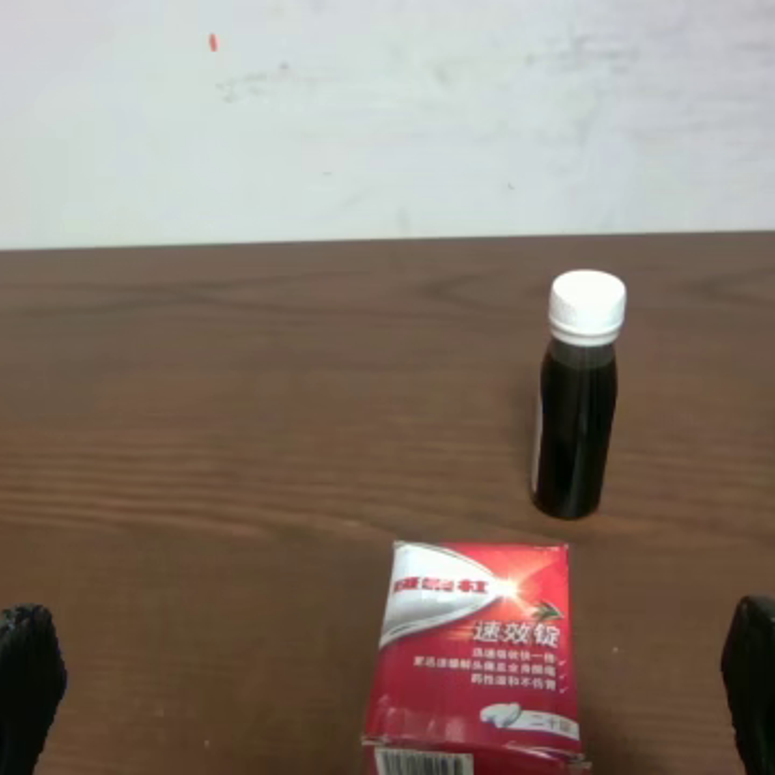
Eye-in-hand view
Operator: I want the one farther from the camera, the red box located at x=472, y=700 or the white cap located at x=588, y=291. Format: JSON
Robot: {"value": "white cap"}
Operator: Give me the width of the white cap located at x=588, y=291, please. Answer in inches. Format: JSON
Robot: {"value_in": 1.1}
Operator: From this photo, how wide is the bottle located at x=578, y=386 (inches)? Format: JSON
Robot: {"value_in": 1.2}
